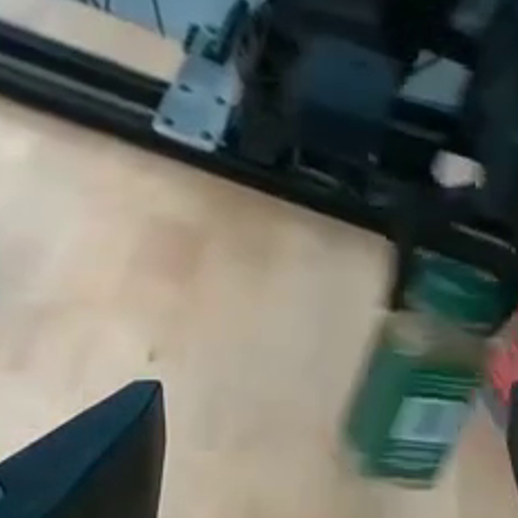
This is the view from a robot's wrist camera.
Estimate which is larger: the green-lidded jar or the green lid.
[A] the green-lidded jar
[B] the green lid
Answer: [A] the green-lidded jar
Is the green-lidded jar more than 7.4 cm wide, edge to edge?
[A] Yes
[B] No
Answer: [B] No
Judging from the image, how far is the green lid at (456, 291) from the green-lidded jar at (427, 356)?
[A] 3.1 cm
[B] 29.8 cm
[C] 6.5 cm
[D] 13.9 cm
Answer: [A] 3.1 cm
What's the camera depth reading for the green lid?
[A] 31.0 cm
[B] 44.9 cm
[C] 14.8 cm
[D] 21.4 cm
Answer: [A] 31.0 cm
